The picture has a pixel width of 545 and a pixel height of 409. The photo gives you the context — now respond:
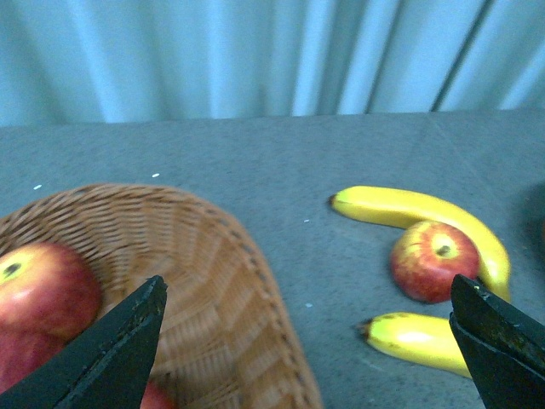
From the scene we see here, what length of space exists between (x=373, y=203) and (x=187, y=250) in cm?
19.2

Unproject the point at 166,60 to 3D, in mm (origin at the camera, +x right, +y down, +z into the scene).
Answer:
(-136, -191, 432)

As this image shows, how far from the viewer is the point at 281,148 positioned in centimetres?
44.5

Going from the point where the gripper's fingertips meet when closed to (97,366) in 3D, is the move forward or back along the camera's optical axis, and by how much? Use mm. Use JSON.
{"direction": "back", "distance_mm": 35}

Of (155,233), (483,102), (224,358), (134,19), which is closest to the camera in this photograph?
(224,358)

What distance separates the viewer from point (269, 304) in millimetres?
231

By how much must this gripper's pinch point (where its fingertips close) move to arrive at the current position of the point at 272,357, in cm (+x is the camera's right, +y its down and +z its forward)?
(-0.9, 7.4, 11.6)

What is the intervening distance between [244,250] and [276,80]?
0.31m

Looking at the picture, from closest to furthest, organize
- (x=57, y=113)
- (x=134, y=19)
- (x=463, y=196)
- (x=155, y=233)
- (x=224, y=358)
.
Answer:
(x=224, y=358) < (x=155, y=233) < (x=134, y=19) < (x=463, y=196) < (x=57, y=113)

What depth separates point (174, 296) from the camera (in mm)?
281

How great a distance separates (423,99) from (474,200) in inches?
7.85

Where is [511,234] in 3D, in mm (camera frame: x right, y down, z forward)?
(271, 29, 381)

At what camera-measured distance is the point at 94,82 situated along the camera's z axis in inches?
16.00

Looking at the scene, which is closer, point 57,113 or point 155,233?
point 155,233

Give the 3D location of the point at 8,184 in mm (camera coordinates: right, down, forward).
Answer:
(-284, -27, 362)

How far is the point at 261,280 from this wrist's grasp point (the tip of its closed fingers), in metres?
0.15

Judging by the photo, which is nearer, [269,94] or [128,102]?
[128,102]

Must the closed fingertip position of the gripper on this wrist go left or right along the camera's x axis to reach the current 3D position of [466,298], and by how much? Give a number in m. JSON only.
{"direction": "right", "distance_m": 0.043}

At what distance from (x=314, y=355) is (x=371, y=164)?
260 millimetres

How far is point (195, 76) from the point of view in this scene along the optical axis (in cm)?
44.7

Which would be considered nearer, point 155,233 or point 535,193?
point 155,233

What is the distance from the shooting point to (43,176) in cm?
37.4

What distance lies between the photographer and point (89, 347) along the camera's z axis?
0.07 meters

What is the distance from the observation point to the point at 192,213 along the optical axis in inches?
11.07

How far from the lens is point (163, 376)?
0.24m

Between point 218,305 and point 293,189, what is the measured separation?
172mm

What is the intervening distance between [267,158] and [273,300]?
0.770 feet
